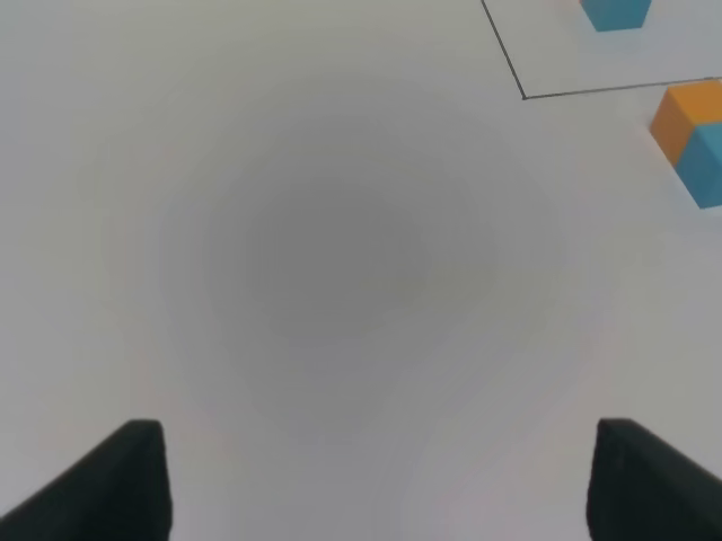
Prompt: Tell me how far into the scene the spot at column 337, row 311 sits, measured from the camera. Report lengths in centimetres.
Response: approximately 41.5 cm

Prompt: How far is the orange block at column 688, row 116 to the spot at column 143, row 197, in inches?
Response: approximately 14.7 in

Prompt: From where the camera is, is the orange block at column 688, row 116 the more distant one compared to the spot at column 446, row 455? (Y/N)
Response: Y

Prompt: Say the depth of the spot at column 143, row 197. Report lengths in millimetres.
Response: approximately 475 mm

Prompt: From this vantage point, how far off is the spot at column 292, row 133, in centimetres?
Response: approximately 50.9 cm

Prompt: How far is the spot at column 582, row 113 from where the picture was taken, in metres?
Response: approximately 0.511 m

